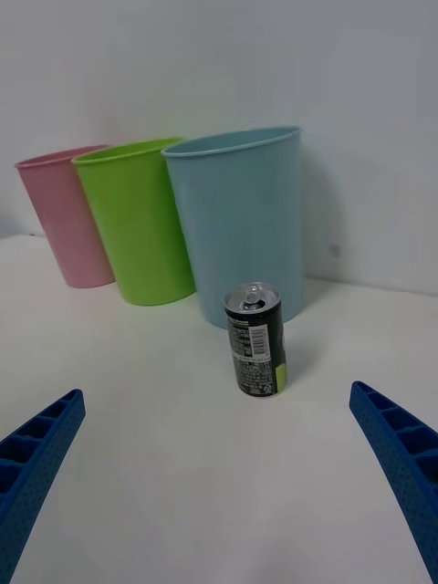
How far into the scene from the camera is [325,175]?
0.47 metres

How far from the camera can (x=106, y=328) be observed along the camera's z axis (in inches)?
20.44

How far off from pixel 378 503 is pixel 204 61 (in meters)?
0.54

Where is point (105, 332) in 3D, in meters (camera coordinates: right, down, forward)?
(-0.156, 0.054, 0.509)

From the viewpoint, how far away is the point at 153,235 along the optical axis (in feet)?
1.64

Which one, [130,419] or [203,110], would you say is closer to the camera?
[130,419]

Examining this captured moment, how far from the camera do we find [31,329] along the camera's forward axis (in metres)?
0.55

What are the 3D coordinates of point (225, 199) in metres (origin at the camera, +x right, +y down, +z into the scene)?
(0.011, -0.099, 0.374)

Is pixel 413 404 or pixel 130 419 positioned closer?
pixel 413 404

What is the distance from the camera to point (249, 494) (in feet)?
0.90

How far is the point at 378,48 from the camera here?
0.38 m

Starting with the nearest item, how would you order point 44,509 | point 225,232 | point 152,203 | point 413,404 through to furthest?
point 44,509
point 413,404
point 225,232
point 152,203

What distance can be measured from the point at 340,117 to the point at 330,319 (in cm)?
24.7

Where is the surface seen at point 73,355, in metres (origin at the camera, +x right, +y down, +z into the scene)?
(-0.187, 0.080, 0.471)

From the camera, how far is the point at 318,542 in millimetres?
236

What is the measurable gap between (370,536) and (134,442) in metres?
0.20

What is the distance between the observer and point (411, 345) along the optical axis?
1.270ft

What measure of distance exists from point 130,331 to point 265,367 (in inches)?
9.25

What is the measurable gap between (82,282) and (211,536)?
1.636 feet

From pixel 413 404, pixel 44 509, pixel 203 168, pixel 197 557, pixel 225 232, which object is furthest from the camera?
pixel 225 232

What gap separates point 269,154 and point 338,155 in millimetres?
146

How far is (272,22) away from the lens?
422mm

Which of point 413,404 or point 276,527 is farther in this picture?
point 413,404
